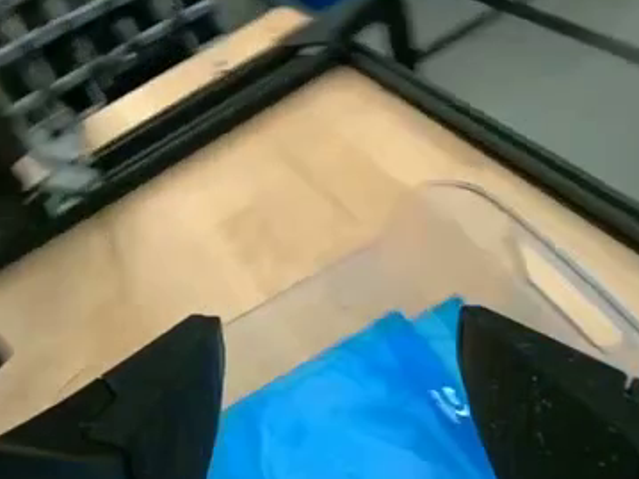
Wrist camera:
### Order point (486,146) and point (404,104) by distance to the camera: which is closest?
point (486,146)

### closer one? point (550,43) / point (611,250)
point (611,250)

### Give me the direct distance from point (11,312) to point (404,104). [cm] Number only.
40.2

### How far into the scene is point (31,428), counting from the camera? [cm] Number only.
6.1

